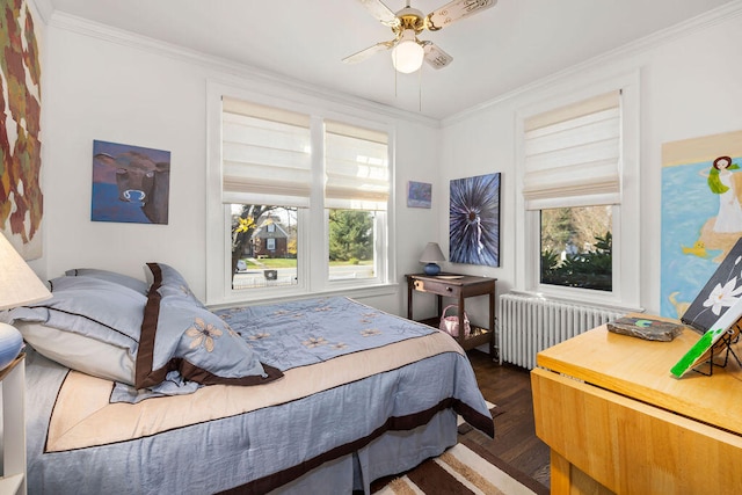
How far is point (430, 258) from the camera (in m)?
3.648
